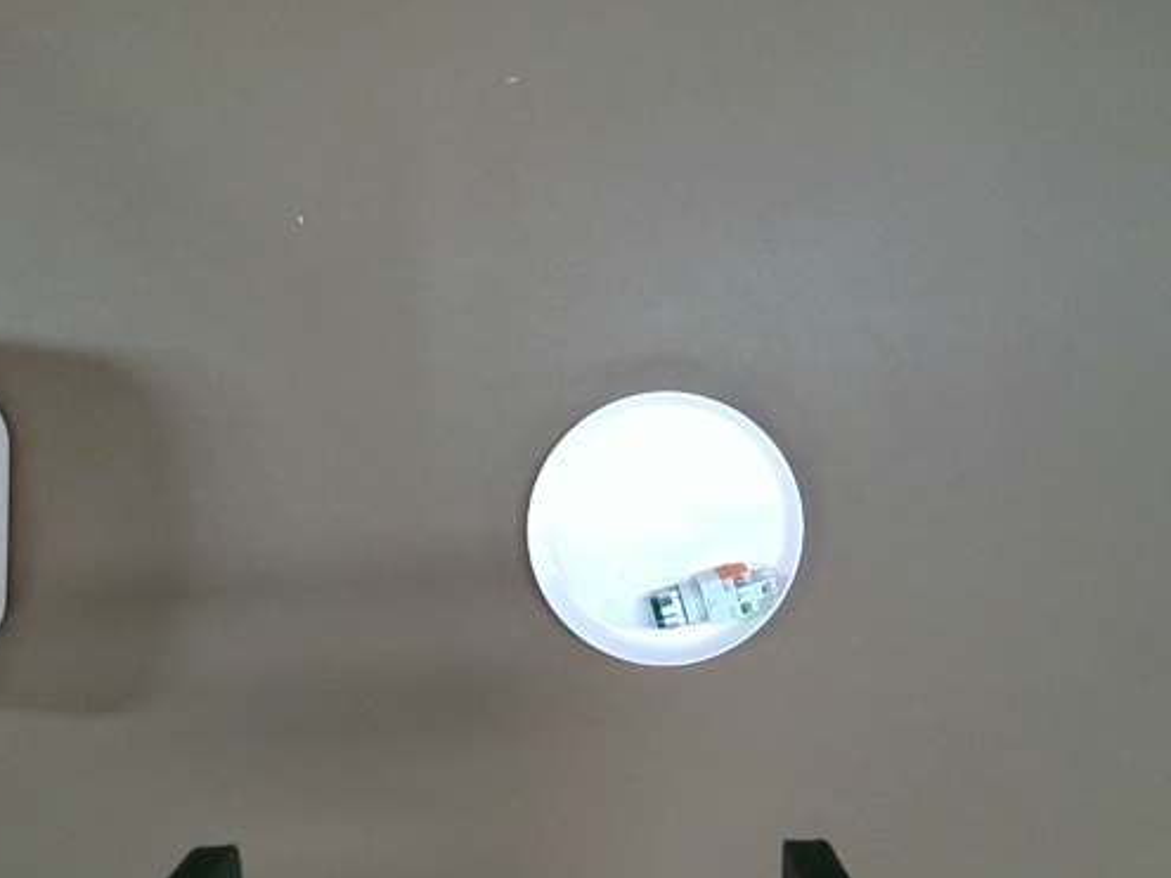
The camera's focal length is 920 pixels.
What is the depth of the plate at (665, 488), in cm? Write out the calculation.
Actual size ~ 18.6 cm
Opposite edges: (528, 528), (803, 528)
Apparent size = 803 - 528 = 275 px
Depth = focal length * actual size / apparent size = 920 * 18.6 / 275 = 62.2 cm
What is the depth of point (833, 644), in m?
0.641
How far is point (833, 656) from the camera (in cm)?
64.2
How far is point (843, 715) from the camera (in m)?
0.646
